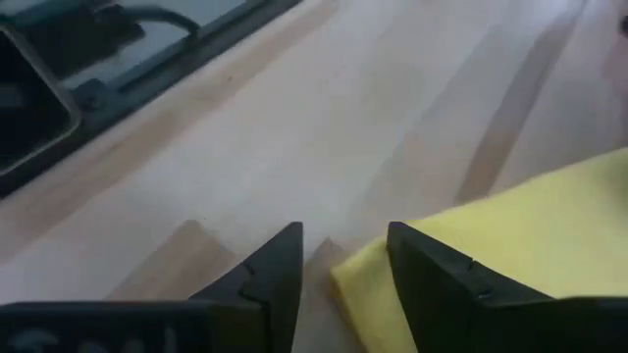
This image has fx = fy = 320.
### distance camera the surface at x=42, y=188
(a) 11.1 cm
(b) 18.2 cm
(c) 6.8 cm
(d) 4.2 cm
(a)

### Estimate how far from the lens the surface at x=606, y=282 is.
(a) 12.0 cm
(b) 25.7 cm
(a)

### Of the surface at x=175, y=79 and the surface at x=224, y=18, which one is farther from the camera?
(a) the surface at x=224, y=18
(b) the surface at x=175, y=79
(a)

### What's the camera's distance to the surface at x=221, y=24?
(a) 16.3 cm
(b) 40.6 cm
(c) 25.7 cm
(a)

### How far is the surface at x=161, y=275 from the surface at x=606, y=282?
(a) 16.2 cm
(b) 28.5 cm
(a)

